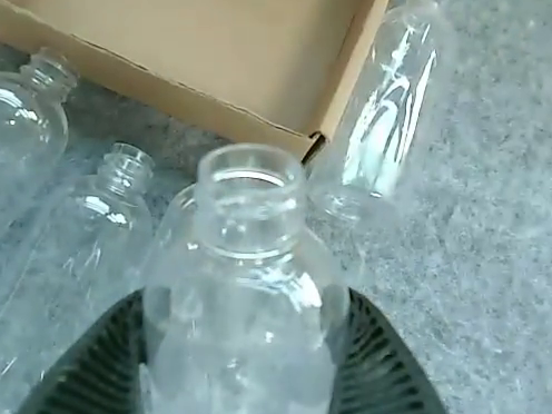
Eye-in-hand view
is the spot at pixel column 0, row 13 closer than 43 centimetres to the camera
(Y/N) Y.
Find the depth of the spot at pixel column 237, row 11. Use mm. About 240 millimetres.
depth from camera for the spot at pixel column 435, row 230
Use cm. About 23 centimetres.
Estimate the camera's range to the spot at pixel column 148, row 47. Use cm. About 23 centimetres.
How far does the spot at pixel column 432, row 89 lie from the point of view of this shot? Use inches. About 10 inches.
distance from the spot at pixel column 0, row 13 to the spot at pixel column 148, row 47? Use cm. About 6 centimetres.
